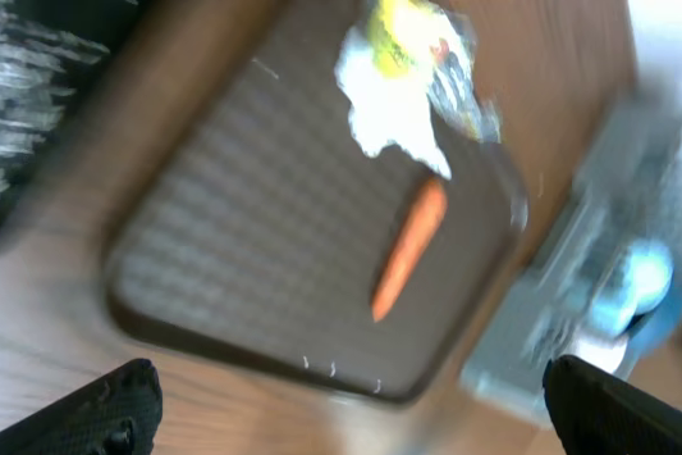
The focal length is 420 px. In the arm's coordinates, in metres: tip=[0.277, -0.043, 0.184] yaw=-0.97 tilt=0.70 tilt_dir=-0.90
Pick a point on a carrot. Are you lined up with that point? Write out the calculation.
Carrot: pixel (428, 210)
Spot straight below the gripper: (127, 184)
Error right in the image ≈ 0.228 m
Error up in the image ≈ -0.060 m
Image right, in the arm's axes = (cos(yaw), sin(yaw)) = (cos(-0.97), sin(-0.97)) = (0.565, -0.825)
Image up, in the arm's axes = (-sin(yaw), cos(yaw)) = (0.825, 0.565)
Move = error right × image right + error up × image up = 0.228 × (0.565, -0.825) + (-0.060) × (0.825, 0.565) = (0.079, -0.222) m
Goal = tip + move = (0.277, -0.043) + (0.079, -0.222) = (0.356, -0.265) m
Length of the move = √(0.079² + (-0.222)²) = 0.236 m
Lined up (within 0.02 m)? 0.236 ≥ 0.02, so no
